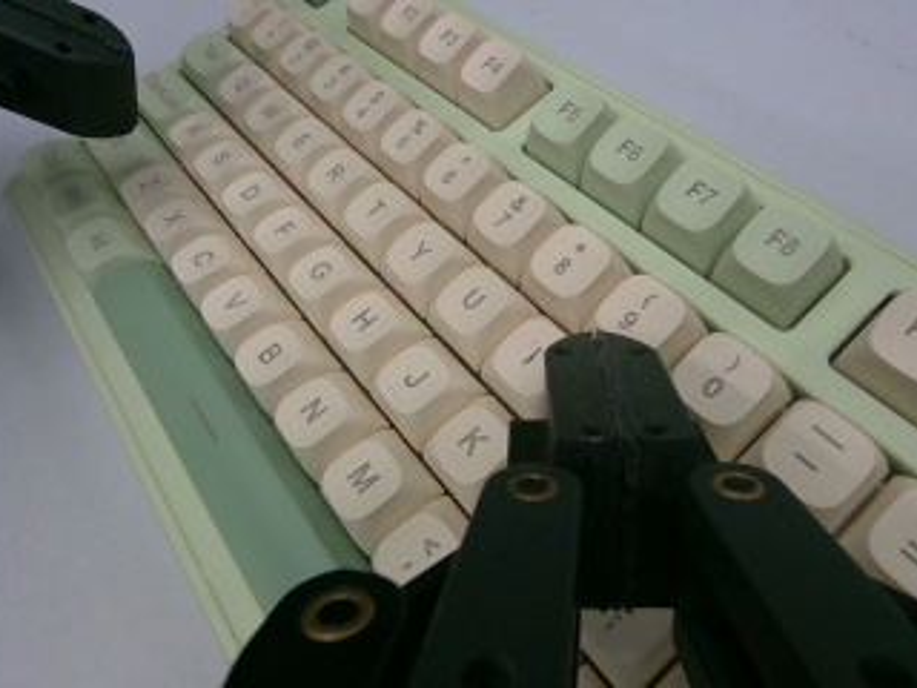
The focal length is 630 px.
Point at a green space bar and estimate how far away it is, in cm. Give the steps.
Location: (276, 523)
Edge pixels: (182, 455), (255, 405)
Apparent size = √((255 - 182)² + (455 - 405)²) = 88 px
True size ≈ 1.7 cm
Distance = focal length × true size / apparent size = 630 × 1.7 / 88 = 12.2 cm
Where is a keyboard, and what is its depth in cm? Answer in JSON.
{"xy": [388, 204], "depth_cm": 14.5}
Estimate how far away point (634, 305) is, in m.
0.116
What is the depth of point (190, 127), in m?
0.178
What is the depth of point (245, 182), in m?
0.161
